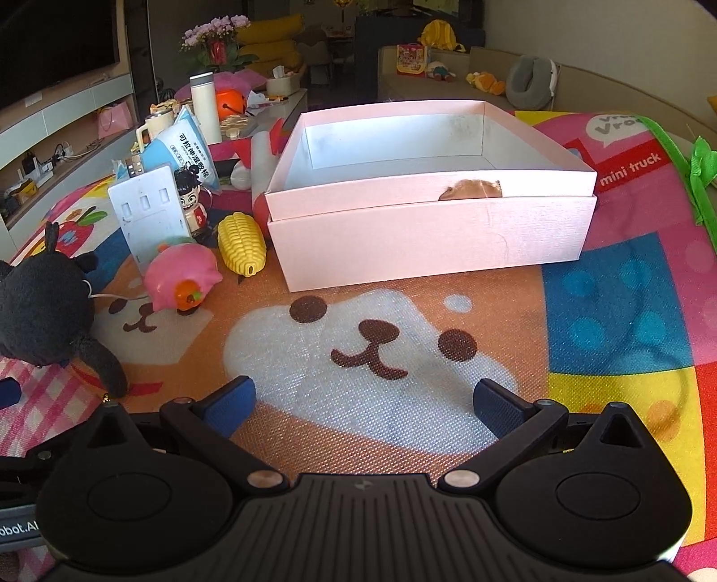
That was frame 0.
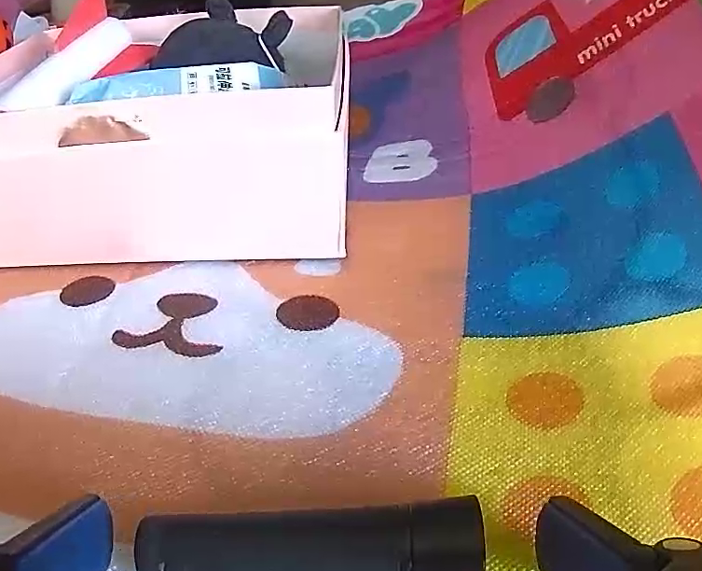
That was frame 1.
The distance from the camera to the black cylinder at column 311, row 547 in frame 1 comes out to 0.139 metres.
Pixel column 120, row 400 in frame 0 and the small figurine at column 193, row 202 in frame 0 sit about 0.152 metres from each other.
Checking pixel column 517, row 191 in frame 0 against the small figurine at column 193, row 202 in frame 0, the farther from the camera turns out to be the small figurine at column 193, row 202 in frame 0.
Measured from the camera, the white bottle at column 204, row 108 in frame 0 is 0.694 metres away.
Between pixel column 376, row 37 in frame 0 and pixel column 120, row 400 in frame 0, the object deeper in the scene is pixel column 376, row 37 in frame 0.
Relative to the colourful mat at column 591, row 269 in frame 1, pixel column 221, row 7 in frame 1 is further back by 0.133 metres.
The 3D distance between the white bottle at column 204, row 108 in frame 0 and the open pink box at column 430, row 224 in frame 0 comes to 0.828 metres.
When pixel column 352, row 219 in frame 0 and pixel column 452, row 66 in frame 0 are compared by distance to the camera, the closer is pixel column 352, row 219 in frame 0.
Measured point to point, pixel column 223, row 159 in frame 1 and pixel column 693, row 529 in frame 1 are 0.196 metres apart.
